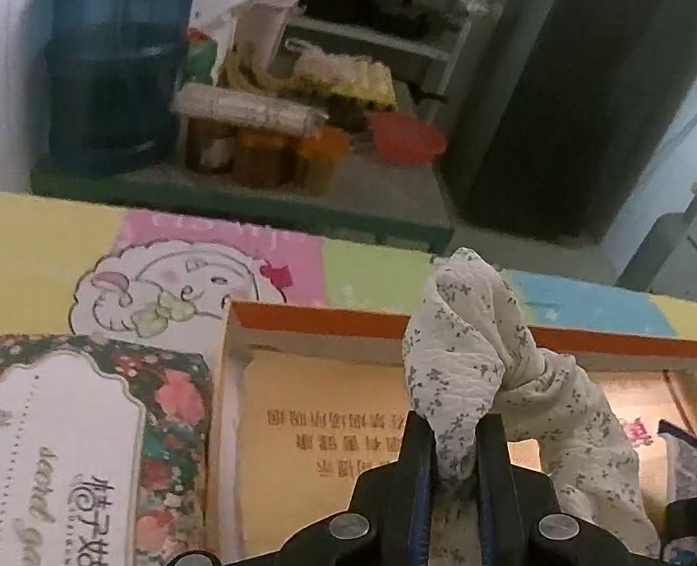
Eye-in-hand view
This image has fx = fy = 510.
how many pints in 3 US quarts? 3 US quarts is 6 US pints.
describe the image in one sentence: A black gripper holds a white floral fabric loop over an open orange-edged box on a colorful cartoon-printed surface, with a floral box to the left and a green-edged table of household items behind.
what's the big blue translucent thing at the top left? a large water jug
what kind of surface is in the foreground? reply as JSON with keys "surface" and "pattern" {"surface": "tabletop or mat", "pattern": "pastel color blocks with a cartoon character"}
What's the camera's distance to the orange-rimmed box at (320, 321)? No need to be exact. 22 centimeters
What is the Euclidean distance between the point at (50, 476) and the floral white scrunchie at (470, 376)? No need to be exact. 11 centimeters
